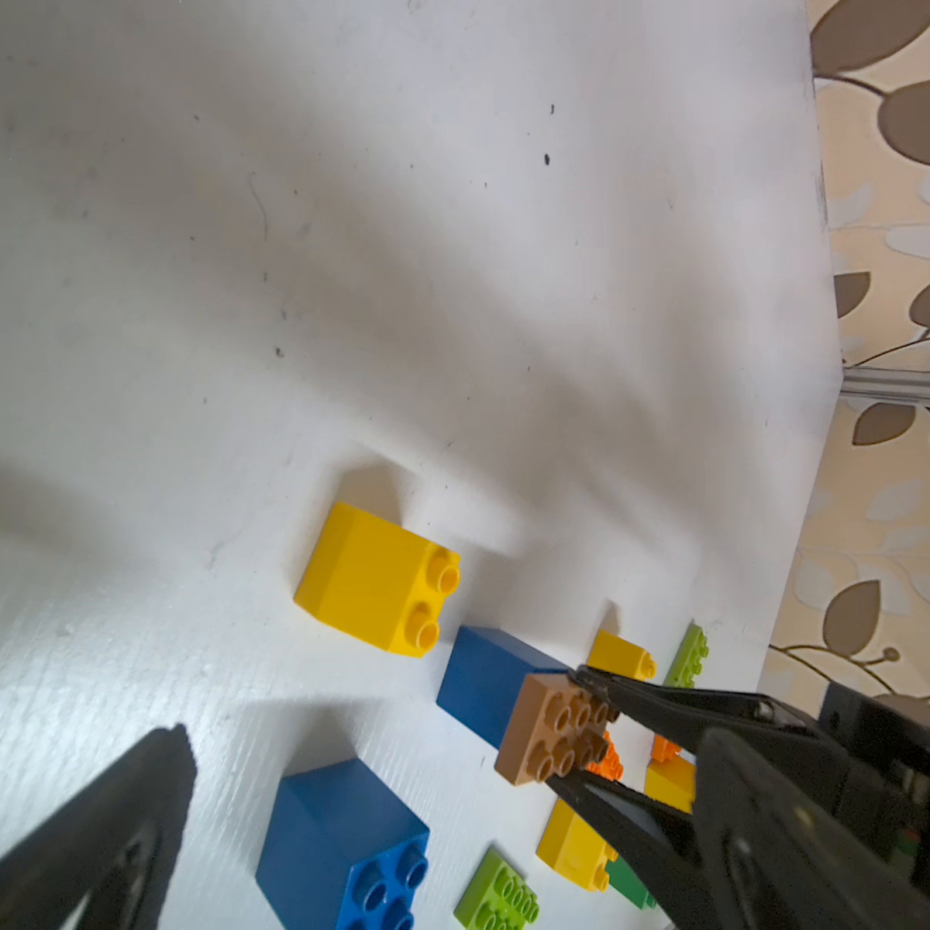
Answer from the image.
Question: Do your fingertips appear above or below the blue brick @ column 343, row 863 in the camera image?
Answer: In the camera image, the fingertips are above the blue brick @ column 343, row 863.

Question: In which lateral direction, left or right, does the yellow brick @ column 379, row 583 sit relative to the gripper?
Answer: It's left for the yellow brick @ column 379, row 583.

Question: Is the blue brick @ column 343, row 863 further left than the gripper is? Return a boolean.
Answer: True

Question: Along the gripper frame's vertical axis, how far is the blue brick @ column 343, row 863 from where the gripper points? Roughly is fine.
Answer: It's 7 cm down in the gripper's frame.

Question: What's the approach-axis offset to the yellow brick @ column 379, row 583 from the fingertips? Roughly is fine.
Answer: Around 5 cm to go.

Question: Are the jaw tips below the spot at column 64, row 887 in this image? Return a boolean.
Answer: False.

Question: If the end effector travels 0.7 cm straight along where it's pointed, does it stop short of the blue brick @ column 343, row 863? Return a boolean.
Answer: True

